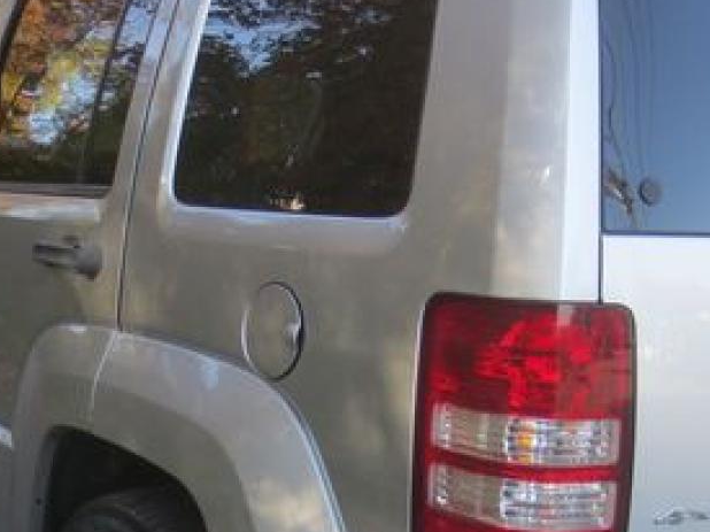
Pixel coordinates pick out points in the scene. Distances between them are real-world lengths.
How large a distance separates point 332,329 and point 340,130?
0.35 m

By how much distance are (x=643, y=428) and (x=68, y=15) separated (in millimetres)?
1857

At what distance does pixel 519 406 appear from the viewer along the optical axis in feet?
5.08

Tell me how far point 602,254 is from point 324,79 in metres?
0.62

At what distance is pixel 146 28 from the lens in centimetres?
242

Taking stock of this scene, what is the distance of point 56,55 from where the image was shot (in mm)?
2804

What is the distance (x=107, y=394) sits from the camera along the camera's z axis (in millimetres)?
2192

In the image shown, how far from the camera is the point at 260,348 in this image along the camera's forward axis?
187 centimetres

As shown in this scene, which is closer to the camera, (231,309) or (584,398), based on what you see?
(584,398)

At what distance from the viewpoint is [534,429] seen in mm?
1547

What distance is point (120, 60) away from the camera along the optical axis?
2503mm

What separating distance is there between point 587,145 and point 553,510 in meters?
0.52

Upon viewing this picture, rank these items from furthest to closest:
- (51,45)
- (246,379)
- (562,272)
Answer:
(51,45) → (246,379) → (562,272)

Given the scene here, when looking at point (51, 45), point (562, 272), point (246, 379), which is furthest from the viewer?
point (51, 45)

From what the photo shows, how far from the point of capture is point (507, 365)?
1.55m

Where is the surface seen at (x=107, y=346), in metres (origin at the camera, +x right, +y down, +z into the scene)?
(-0.49, 0.16, 2.24)

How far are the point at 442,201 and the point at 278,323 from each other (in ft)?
1.26

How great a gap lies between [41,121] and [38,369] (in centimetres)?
65

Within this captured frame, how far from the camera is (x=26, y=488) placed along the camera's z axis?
8.24 feet

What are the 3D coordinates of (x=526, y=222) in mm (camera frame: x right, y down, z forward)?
(240, -60, 1542)

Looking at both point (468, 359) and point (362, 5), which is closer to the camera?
point (468, 359)

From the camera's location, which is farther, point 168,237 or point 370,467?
point 168,237

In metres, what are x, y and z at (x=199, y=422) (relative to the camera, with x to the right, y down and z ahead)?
(-0.27, 0.27, 1.93)
